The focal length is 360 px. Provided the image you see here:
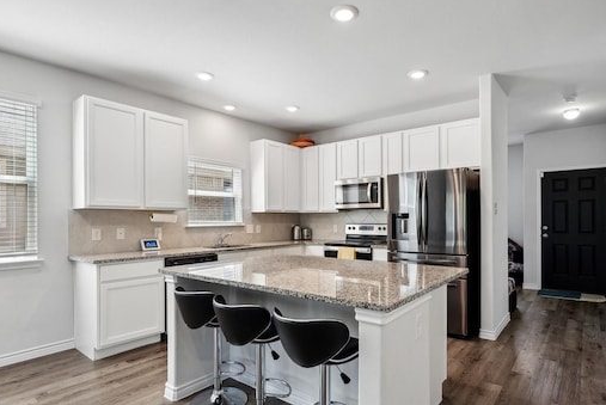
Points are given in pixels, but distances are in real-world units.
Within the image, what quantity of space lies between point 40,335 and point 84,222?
42.4 inches

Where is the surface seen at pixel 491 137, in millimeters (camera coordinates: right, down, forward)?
(1931, -655, 3668)

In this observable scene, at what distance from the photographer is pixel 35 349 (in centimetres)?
330

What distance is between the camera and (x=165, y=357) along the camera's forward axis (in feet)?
10.8

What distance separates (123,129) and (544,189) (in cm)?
622

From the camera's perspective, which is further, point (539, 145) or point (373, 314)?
point (539, 145)

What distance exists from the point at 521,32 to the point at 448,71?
31.4 inches

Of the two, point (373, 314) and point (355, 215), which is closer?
point (373, 314)

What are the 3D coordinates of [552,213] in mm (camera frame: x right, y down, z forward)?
(4148, 181, 5850)

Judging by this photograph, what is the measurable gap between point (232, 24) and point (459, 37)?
5.76 ft

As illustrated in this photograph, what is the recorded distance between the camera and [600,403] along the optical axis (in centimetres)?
227

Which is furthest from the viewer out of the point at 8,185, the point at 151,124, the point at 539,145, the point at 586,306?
the point at 539,145

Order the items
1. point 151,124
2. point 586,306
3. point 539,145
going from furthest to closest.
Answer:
point 539,145 → point 586,306 → point 151,124

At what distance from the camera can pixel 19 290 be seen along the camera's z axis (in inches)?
128

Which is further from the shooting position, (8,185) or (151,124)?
(151,124)

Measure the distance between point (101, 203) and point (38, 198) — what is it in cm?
51

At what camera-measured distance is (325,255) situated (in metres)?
4.98

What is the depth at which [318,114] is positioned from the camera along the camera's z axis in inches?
200

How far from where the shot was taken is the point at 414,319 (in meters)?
1.74

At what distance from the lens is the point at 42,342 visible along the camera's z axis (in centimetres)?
335

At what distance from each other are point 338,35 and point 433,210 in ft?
6.60

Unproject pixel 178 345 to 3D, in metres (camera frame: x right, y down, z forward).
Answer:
(-0.86, 1.00, 2.53)

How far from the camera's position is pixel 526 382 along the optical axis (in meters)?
2.60
